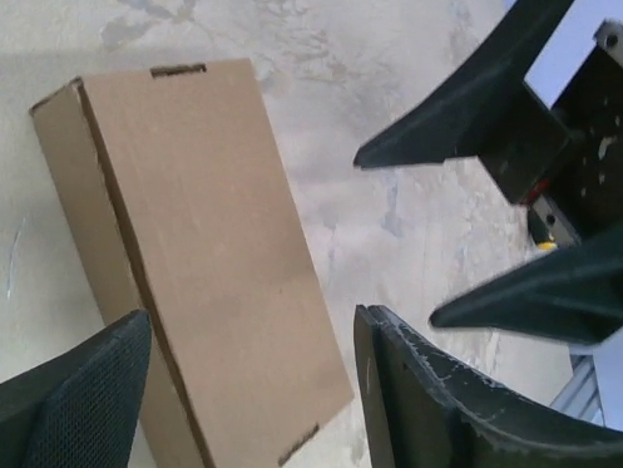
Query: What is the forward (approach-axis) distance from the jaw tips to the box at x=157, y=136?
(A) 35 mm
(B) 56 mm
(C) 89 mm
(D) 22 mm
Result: C
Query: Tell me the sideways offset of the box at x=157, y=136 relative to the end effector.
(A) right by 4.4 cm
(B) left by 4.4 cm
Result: B
